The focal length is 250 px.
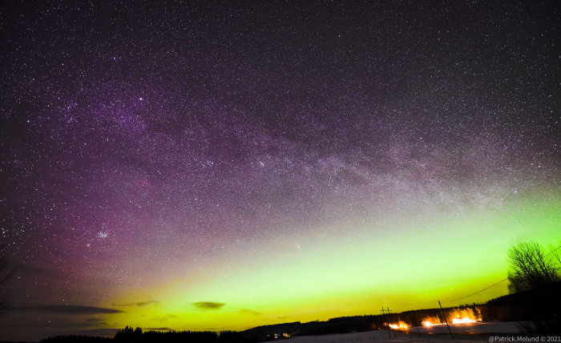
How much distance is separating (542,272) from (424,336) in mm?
23266

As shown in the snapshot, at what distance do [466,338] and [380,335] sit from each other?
29033 millimetres

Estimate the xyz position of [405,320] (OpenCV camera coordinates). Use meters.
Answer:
(37.34, 44.54, 75.31)

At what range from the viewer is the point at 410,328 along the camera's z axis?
196 ft

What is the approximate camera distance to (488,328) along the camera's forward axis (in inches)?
1227

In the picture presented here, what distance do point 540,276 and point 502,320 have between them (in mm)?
9500

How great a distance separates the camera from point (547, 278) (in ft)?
117

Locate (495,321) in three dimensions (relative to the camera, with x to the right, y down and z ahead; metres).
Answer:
(36.06, 25.18, 42.12)

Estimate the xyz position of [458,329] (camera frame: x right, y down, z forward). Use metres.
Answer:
(26.41, 23.55, 37.41)

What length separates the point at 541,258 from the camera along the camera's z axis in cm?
4047

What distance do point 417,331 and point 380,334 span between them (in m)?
7.28

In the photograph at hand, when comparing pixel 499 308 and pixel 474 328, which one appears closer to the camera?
pixel 474 328

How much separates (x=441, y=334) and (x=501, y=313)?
52.1ft

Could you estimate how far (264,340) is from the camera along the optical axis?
6525 cm

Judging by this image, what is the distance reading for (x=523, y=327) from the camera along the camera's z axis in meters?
23.1

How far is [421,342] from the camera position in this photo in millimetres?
26656

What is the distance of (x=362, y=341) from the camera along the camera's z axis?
122ft

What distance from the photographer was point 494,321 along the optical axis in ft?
139

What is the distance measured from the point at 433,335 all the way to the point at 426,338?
17.3 feet
